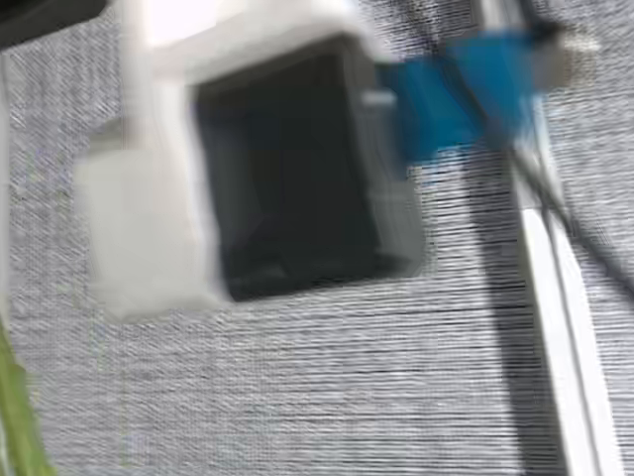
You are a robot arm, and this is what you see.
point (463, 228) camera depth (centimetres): 63.2
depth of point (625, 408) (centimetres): 58.4
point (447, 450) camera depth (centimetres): 59.5
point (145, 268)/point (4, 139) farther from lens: point (4, 139)
